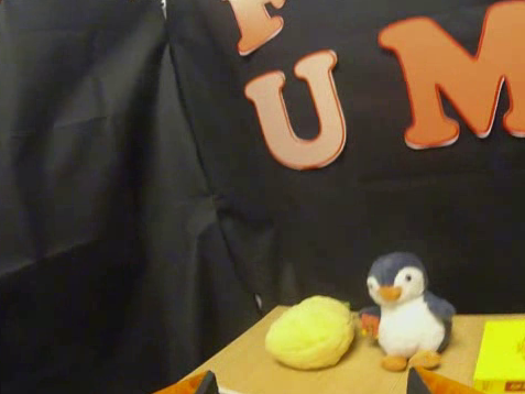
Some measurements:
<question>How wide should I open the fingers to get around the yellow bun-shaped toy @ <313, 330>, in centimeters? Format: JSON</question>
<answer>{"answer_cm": 15.6}</answer>
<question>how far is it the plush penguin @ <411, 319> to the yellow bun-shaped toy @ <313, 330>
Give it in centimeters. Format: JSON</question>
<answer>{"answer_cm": 16.8}</answer>
